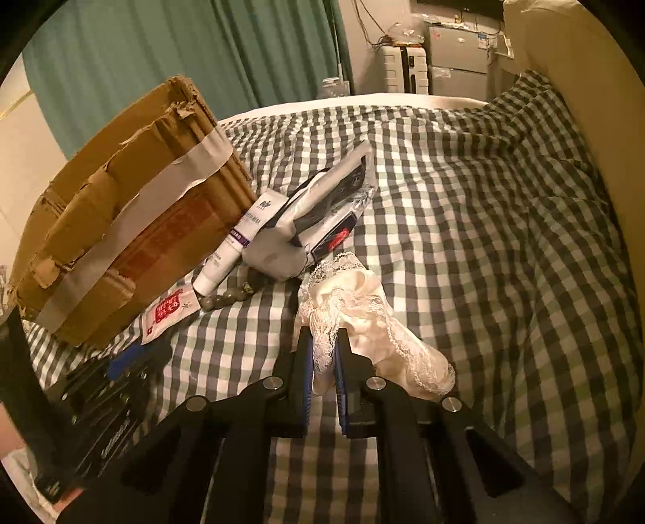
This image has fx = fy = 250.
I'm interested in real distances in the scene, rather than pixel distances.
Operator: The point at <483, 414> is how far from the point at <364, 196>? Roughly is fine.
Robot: 187 millimetres
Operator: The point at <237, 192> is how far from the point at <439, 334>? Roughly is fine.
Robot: 195 millimetres
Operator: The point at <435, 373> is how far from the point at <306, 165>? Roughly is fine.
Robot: 243 millimetres
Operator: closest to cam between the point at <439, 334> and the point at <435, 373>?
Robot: The point at <435, 373>
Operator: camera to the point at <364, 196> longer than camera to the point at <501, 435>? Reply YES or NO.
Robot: YES
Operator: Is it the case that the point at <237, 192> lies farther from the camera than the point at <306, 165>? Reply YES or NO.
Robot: NO
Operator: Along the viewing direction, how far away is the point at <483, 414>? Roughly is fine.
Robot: 108 millimetres
